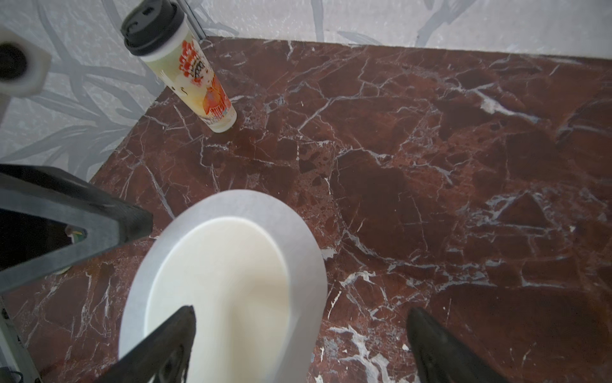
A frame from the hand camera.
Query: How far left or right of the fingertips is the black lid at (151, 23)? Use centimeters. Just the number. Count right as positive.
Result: -18.7
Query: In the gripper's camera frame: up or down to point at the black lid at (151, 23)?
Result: up
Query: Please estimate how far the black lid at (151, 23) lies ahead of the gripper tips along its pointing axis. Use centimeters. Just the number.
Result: 26.5
